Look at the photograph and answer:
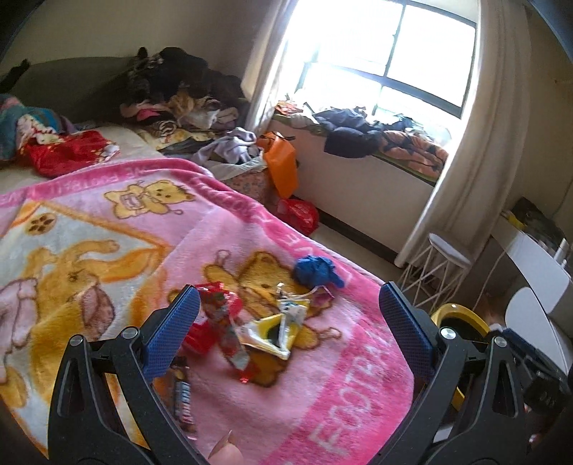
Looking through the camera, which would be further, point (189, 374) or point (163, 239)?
point (163, 239)

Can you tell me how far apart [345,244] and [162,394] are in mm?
1519

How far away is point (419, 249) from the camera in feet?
3.649

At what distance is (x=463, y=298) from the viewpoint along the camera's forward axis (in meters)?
1.110

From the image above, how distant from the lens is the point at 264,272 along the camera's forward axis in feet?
1.124

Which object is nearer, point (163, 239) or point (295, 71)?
point (163, 239)

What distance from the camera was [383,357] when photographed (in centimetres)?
24.7

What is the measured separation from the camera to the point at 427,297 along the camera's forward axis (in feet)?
3.730

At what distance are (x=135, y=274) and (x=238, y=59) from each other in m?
2.218

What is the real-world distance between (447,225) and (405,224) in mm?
309

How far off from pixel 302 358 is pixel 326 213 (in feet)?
4.941

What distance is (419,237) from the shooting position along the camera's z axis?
1.102m

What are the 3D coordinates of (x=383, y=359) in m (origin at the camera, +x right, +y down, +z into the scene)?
(0.133, 0.182, 0.244)

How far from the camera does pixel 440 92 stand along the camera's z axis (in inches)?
55.39

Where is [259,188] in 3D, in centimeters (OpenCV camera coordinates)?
(-18.1, -26.4, 144.6)

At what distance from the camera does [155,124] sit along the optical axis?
1186 mm

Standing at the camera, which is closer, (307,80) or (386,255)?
(386,255)

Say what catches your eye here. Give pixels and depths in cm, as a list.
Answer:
- blanket [322, 404]: 17.3 cm
